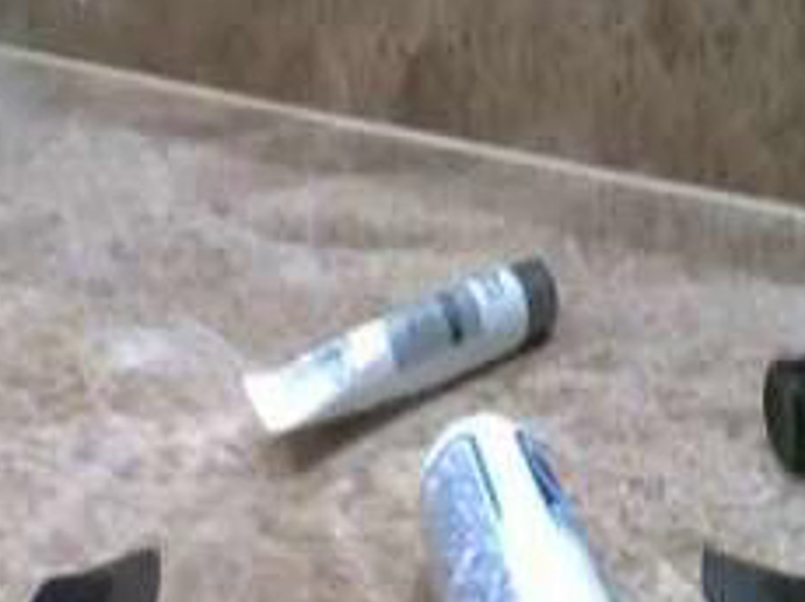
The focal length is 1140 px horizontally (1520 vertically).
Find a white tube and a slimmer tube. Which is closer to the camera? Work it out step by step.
White tube: pixel (512, 572), depth ≈ 26.4 cm
Slimmer tube: pixel (397, 344), depth ≈ 38.5 cm
Comparison: 26.4 < 38.5
Closer to the camera: white tube
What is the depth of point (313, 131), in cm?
59.9
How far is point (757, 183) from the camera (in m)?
0.474
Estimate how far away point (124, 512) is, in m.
0.363
